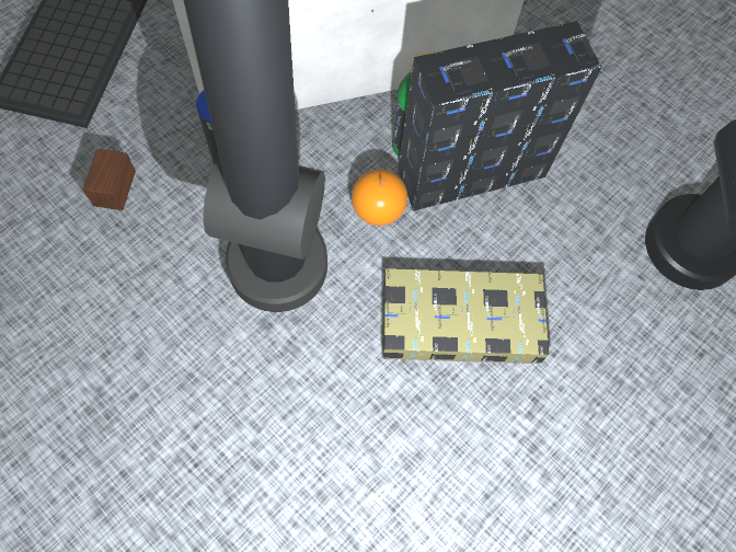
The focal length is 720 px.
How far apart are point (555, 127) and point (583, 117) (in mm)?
173

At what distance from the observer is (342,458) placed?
76.7 centimetres

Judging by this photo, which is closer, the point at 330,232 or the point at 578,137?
the point at 330,232

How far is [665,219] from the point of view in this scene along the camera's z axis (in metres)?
0.855

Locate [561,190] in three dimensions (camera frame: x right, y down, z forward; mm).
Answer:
(243, -108, 905)

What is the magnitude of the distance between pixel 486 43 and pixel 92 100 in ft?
1.662

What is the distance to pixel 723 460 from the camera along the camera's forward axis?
0.782 meters

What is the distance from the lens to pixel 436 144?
29.68 inches

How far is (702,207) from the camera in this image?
0.785 metres

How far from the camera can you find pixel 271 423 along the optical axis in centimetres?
77.9

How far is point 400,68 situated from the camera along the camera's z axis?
3.009 feet

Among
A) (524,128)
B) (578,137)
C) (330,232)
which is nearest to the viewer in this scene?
(524,128)

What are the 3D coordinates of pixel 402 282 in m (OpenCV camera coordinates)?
(0.039, 0.007, 0.808)

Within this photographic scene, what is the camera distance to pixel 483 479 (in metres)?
0.765

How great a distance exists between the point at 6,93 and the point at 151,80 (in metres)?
0.178

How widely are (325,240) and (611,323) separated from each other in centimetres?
34.9

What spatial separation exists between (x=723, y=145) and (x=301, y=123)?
1.616ft

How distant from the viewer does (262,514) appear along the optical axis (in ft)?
2.436

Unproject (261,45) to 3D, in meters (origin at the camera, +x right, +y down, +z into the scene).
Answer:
(-0.070, -0.152, 0.474)

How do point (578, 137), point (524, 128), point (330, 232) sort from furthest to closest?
point (578, 137)
point (330, 232)
point (524, 128)

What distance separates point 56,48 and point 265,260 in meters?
0.451

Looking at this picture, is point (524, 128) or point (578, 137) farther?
point (578, 137)
